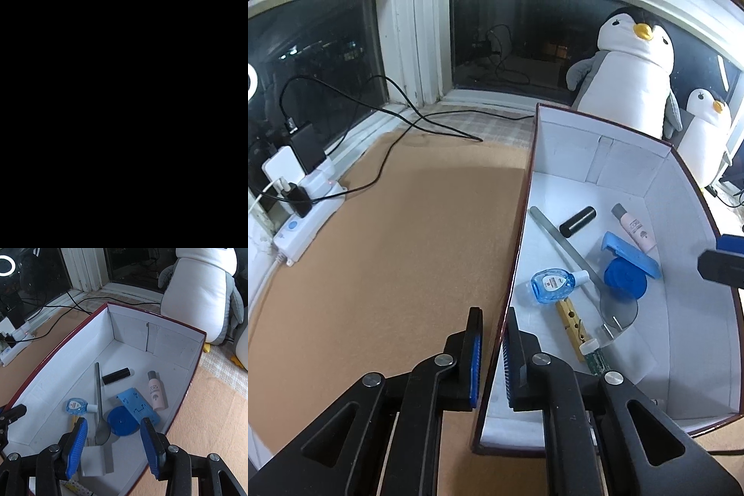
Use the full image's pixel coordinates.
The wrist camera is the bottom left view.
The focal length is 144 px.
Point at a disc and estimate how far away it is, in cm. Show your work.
Pixel: (122, 423)
Endpoints: (111, 431), (131, 414)
Span in pixels = √((131 − 111)² + (431 − 414)²) = 26 px
Actual span ≈ 4.2 cm
Depth = focal length × actual span / span in pixels = 144 × 4.2 / 26 = 23.3 cm
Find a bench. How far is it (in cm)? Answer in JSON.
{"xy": [217, 431], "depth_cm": 19.7}
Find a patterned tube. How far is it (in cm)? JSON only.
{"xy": [81, 489], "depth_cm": 16.7}
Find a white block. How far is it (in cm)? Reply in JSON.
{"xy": [93, 461], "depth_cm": 18.6}
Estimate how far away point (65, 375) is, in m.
0.25
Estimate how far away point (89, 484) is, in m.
0.19
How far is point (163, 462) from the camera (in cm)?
6.7
